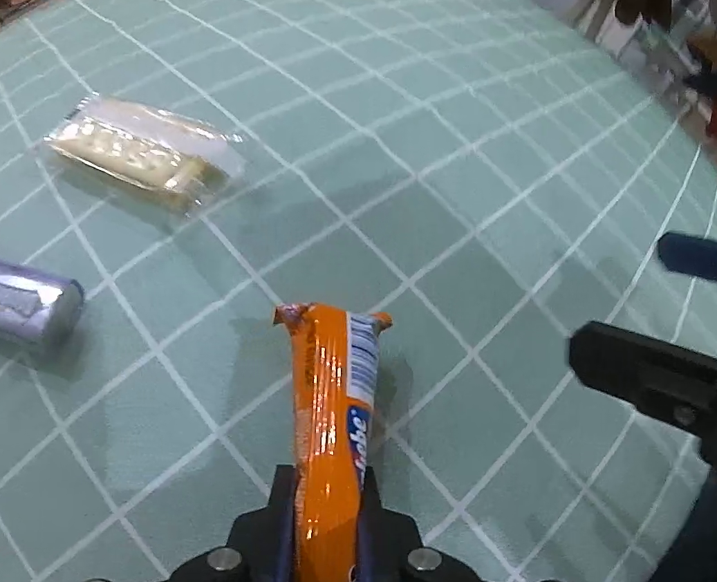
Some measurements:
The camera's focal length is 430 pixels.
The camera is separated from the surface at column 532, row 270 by 18.4 cm.
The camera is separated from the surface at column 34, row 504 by 9.9 cm.
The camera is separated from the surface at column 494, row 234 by 18.8 cm.
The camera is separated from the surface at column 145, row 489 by 11.2 cm.
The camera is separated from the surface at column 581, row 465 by 14.7 cm.
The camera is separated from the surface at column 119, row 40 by 21.5 cm.
